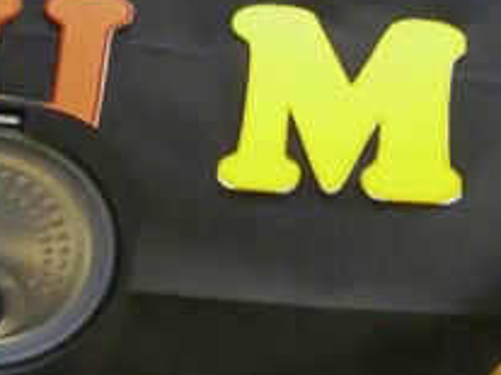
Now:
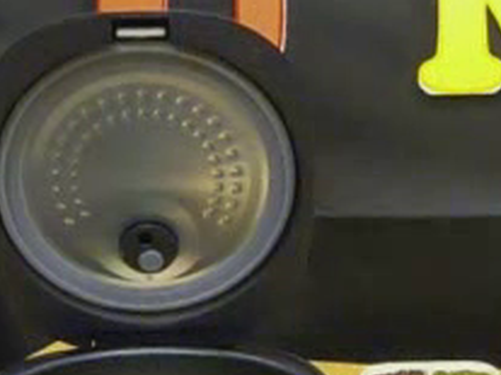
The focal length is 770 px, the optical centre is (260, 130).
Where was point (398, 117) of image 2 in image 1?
[195, 204]
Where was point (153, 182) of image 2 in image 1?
out of view
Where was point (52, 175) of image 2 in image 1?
out of view
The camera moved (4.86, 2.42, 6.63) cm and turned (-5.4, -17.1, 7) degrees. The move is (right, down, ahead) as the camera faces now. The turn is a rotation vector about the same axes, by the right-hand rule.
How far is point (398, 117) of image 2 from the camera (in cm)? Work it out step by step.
In image 1: (195, 204)
Lens distortion: too large to triangulate
Depth ≈ 98.7 cm
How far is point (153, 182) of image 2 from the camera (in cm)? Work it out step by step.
In image 1: out of view, so can't triangulate
Depth ≈ 50.9 cm
